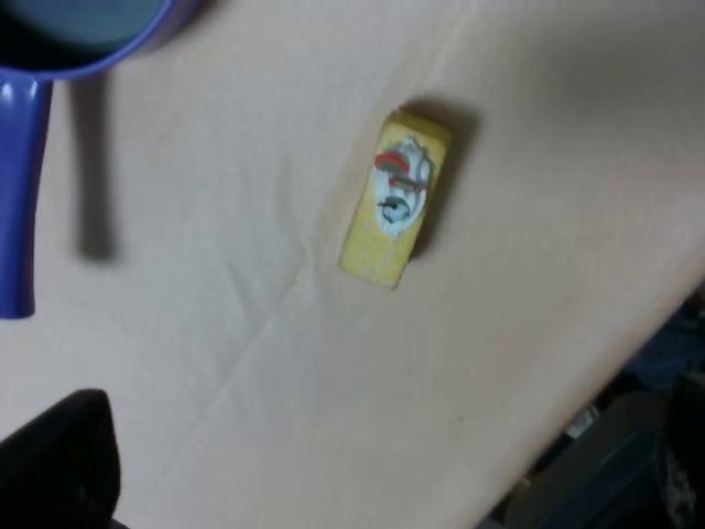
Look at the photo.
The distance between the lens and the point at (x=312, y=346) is 321 millimeters.
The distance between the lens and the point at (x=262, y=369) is 330 millimeters.
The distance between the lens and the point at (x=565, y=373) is 302 millimeters.
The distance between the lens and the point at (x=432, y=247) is 293 millimeters.
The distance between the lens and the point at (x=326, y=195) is 292 millimeters.
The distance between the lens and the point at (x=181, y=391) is 343 millimeters.
